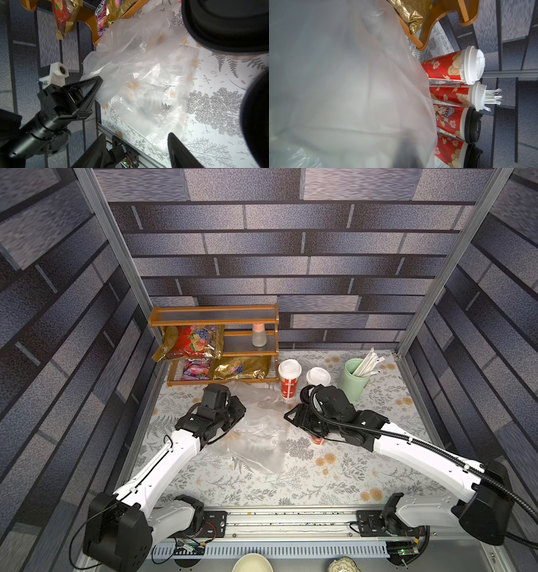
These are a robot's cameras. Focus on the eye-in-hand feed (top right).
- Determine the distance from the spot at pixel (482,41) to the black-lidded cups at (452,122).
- 19.1 inches
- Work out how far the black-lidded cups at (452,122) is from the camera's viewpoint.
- 9.9 inches
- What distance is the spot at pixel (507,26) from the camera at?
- 15.9 inches
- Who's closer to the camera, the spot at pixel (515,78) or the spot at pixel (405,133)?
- The spot at pixel (405,133)
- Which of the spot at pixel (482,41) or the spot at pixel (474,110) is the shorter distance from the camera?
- The spot at pixel (474,110)
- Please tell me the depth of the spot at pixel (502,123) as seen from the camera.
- 22.7 inches
